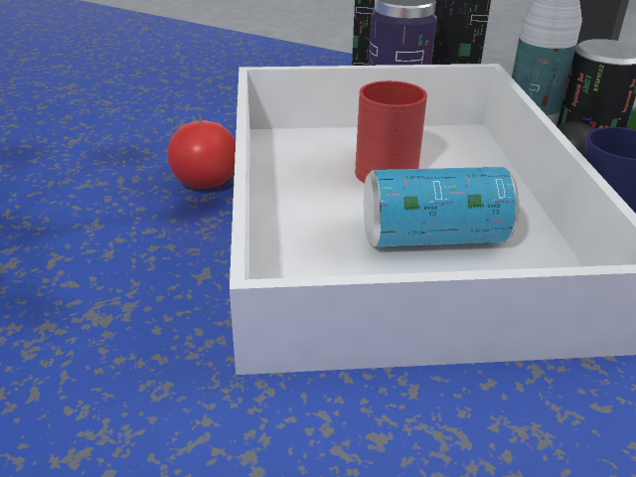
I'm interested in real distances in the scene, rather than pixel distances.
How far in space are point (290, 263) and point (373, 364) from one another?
13.2 cm

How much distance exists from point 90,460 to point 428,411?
211 millimetres

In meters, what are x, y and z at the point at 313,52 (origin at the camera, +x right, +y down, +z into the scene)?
(-0.007, -0.288, 1.015)

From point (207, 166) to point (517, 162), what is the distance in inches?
12.74

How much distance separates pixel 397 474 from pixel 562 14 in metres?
0.506

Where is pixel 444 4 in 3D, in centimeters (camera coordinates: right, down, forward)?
(15.9, -29.4, 82.6)

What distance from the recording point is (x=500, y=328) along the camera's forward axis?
448 mm

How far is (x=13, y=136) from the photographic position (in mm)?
753

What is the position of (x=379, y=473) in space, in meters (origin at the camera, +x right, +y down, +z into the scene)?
(0.036, 0.139, 0.387)

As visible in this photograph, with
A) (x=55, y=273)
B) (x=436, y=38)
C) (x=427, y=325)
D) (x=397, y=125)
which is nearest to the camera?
(x=427, y=325)

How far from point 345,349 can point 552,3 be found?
1.457ft

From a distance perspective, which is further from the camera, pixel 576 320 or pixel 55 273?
pixel 55 273

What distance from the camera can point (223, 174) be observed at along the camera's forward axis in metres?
0.636

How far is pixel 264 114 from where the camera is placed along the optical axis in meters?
0.763

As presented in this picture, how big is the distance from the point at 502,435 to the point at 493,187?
0.214m

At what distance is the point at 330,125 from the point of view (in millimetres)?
778

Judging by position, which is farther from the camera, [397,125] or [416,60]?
[416,60]

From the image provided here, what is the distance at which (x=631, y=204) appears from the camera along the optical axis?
22.49 inches

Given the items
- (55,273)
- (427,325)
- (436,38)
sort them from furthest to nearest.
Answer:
(436,38) > (55,273) > (427,325)

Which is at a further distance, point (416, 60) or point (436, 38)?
point (436, 38)

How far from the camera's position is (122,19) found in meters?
1.143

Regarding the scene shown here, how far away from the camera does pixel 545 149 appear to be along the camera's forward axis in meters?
0.624

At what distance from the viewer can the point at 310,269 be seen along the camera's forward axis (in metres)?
0.547
